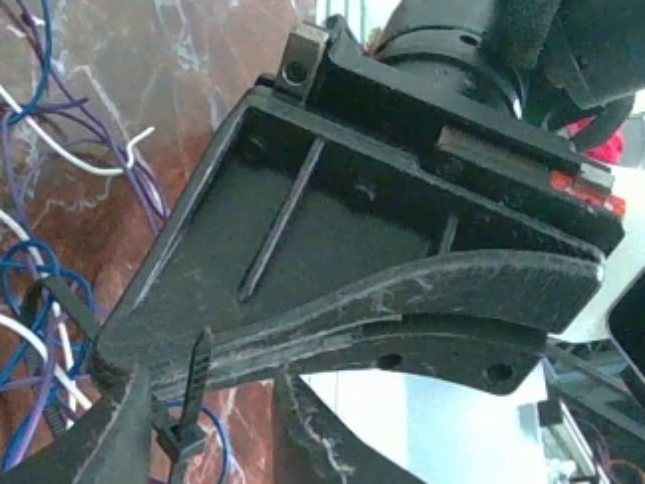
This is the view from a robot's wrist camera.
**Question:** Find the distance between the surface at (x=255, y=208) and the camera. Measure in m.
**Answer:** 0.193 metres.

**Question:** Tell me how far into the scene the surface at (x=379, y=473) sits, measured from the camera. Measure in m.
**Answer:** 0.090 metres.

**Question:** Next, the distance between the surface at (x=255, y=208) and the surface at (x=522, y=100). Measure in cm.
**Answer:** 11.2 centimetres.

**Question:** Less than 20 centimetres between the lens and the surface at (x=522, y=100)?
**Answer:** No.

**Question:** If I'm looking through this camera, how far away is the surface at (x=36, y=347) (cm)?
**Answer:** 21.1 centimetres.

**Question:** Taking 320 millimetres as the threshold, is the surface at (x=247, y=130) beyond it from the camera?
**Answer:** No.

